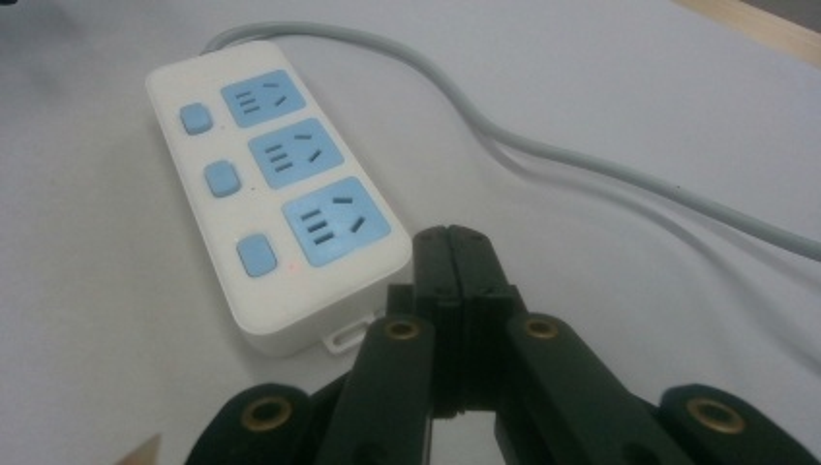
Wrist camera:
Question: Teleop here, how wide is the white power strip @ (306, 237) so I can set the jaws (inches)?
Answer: 2.7 inches.

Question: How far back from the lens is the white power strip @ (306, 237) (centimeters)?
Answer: 16.3 centimeters.

